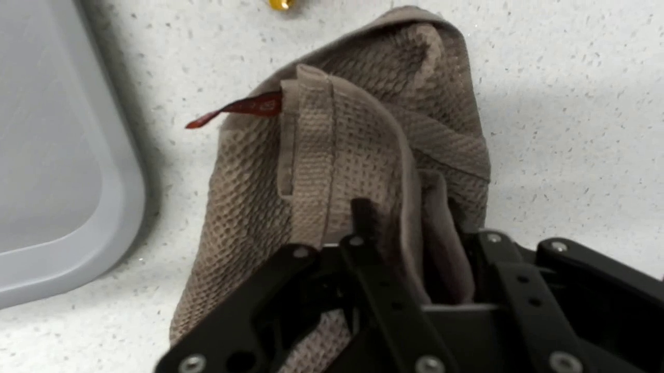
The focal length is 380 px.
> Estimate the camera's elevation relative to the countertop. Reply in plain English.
It's 18.4 cm up.
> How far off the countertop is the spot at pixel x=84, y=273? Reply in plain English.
Its height is 1.6 cm.
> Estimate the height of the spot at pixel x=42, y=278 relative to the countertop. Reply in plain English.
It's 1.5 cm up.
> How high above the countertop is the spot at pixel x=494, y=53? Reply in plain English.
It's 0.0 cm up.
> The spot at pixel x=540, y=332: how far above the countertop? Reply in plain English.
Its height is 14.1 cm.
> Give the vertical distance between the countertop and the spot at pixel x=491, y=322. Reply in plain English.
Its height is 13.0 cm.
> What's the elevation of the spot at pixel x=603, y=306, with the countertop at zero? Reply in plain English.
It's 12.7 cm up.
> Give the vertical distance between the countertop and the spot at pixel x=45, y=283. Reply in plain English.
It's 1.6 cm up.
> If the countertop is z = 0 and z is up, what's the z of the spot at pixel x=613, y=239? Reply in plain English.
It's 0.0 cm up.
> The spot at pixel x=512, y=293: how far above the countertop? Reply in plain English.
Its height is 12.8 cm.
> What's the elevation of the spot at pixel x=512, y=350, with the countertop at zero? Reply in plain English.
Its height is 13.9 cm.
